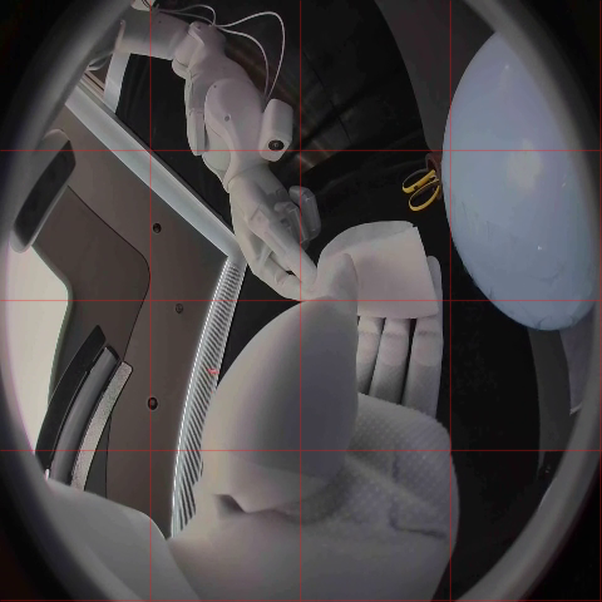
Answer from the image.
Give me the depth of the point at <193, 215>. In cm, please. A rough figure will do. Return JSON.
{"result_cm": 118}

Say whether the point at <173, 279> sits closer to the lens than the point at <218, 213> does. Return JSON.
{"result": true}

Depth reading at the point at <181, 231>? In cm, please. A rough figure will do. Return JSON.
{"result_cm": 112}

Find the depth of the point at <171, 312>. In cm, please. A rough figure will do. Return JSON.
{"result_cm": 103}

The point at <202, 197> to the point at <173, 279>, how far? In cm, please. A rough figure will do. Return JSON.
{"result_cm": 62}

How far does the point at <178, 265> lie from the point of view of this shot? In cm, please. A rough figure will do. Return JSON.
{"result_cm": 110}

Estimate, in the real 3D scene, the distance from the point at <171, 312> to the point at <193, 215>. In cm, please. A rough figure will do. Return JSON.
{"result_cm": 67}

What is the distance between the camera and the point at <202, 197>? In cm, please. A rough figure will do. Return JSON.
{"result_cm": 122}

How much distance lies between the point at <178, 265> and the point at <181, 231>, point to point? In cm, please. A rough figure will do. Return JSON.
{"result_cm": 23}

